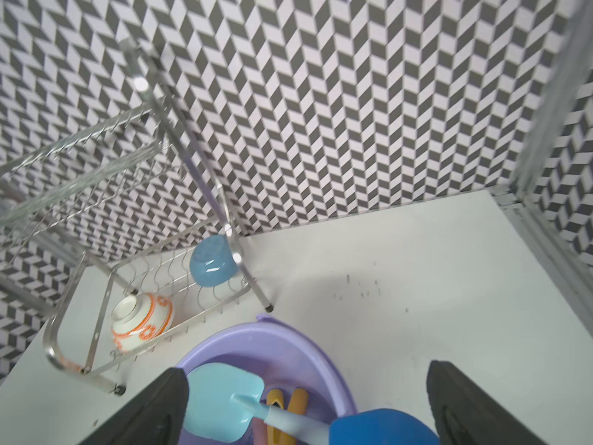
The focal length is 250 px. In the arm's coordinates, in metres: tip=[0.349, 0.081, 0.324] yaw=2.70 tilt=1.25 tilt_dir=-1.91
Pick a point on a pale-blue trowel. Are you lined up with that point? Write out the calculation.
Pale-blue trowel: pixel (219, 404)
Where the gripper would land if it went straight down: (341, 432)
Error right in the image ~ -0.144 m
Error up in the image ~ 0.036 m
Image right, in the arm's axes = (cos(yaw), sin(yaw)) = (cos(2.70), sin(2.70)) = (-0.904, 0.427)
Image up, in the arm's axes = (-sin(yaw), cos(yaw)) = (-0.427, -0.904)
Move = error right * image right + error up * image up = -0.144 * (-0.904, 0.427) + 0.036 * (-0.427, -0.904) = (0.115, -0.094) m
Target = tip + move = (0.349, 0.081) + (0.115, -0.094) = (0.464, -0.013) m
Length of the move = sqrt(0.115**2 + (-0.094)**2) = 0.149 m
Lined up (within 0.02 m)? 0.149 >= 0.02, so no
